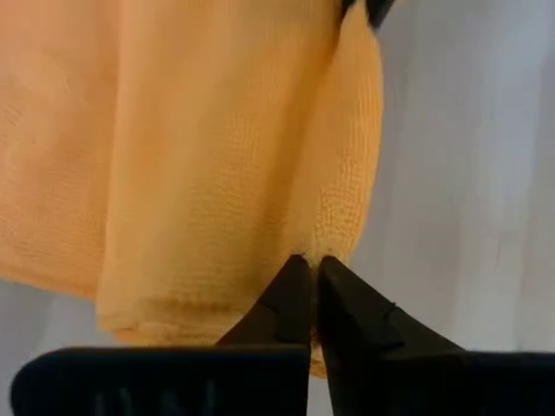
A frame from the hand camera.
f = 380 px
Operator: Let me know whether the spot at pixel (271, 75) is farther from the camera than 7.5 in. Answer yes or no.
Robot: no
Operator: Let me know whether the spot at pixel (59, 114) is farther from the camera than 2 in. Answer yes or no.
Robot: yes
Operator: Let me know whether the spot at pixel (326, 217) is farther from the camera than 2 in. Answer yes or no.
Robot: yes
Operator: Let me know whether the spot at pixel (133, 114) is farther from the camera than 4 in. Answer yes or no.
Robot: yes
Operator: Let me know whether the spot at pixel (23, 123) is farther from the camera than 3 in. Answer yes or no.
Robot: yes
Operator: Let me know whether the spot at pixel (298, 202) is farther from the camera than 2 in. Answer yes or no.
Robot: yes
